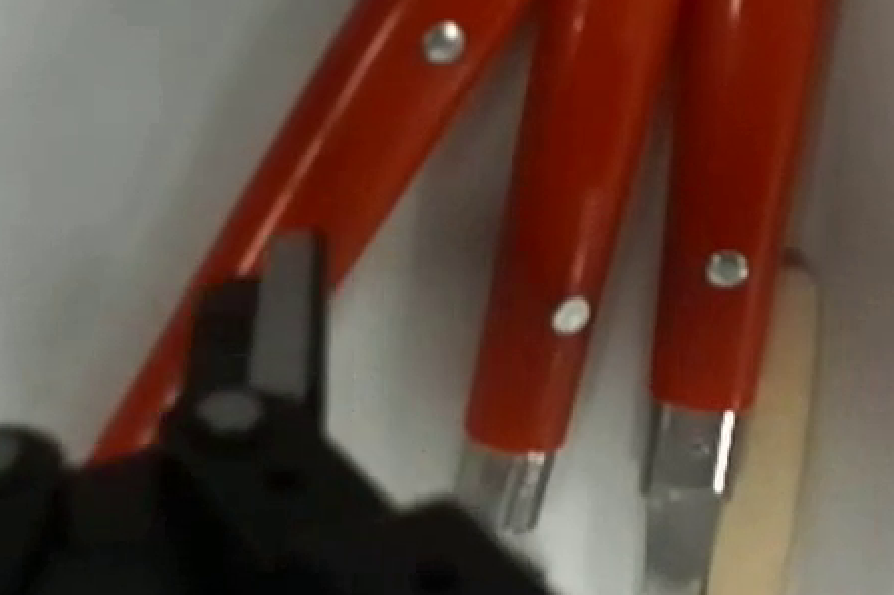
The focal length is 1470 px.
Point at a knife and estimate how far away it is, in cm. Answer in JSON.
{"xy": [444, 1], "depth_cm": 16.5}
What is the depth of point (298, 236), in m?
0.158
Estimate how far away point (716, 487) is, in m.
0.189
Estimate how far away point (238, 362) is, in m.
0.134
